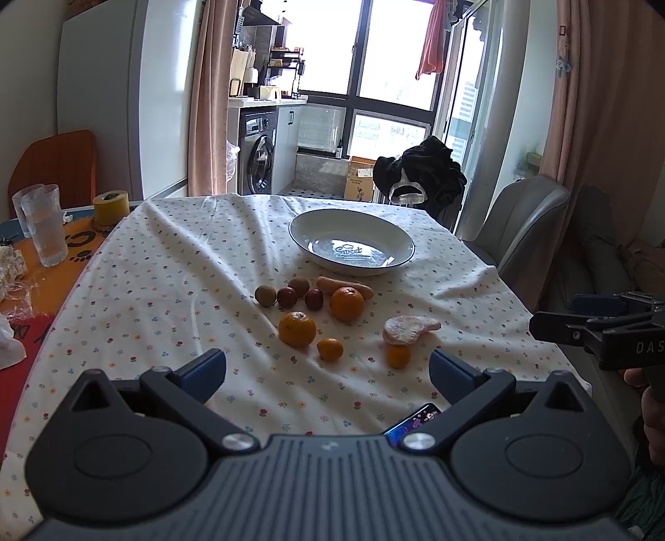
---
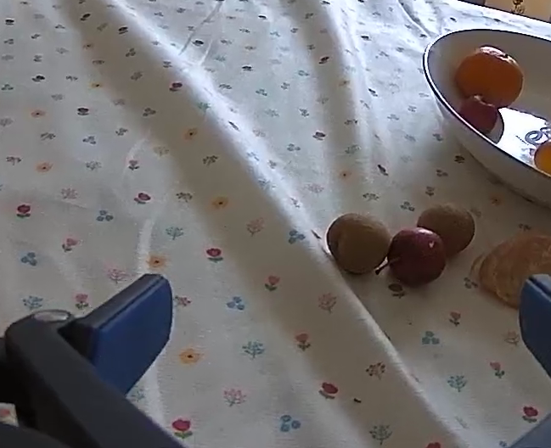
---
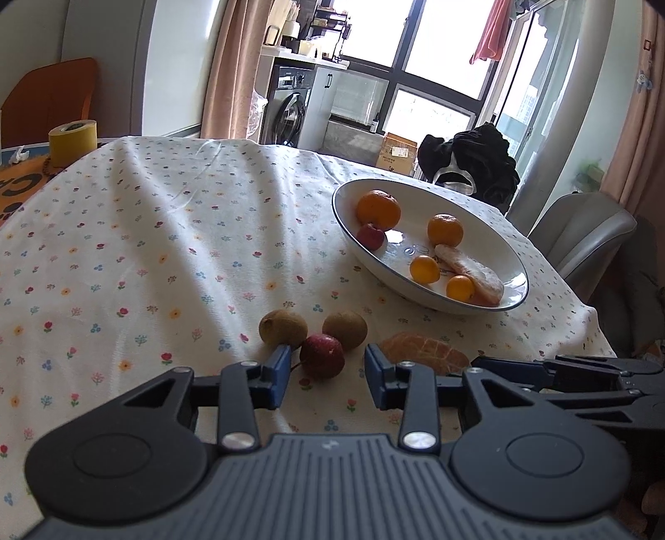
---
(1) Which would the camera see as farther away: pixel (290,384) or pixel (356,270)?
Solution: Pixel (356,270)
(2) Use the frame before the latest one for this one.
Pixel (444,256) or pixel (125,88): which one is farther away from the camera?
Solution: Pixel (125,88)
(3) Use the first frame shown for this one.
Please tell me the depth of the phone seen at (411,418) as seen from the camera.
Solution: 25.8 cm
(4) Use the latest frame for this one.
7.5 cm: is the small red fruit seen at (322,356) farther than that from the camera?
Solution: Yes
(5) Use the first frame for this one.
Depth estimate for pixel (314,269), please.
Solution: 46.6 cm
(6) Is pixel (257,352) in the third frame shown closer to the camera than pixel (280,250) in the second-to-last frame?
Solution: Yes
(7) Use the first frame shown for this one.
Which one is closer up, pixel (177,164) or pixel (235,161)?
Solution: Pixel (177,164)
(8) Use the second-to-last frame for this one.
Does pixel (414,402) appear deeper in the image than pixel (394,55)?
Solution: No
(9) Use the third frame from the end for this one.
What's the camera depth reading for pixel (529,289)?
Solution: 127.8 cm
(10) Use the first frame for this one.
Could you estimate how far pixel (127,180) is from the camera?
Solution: 93.7 cm
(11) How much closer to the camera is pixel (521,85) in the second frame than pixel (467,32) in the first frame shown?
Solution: 125.2 cm
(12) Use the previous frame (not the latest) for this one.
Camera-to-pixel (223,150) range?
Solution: 31.9 cm
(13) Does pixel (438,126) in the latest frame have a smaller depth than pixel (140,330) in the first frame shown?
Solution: No
